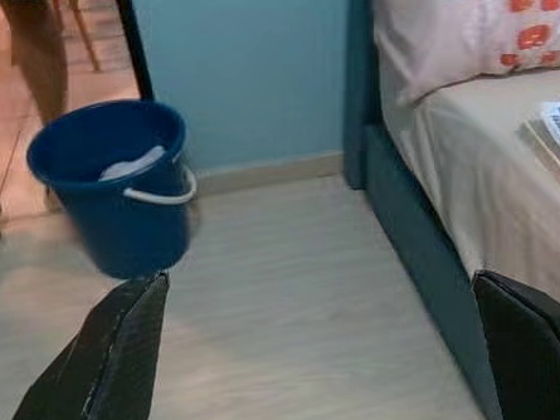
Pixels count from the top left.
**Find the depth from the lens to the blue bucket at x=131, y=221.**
It's 93.3 centimeters away.

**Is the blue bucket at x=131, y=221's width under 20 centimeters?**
Nope

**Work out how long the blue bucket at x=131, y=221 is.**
Approximately 35.6 centimeters.

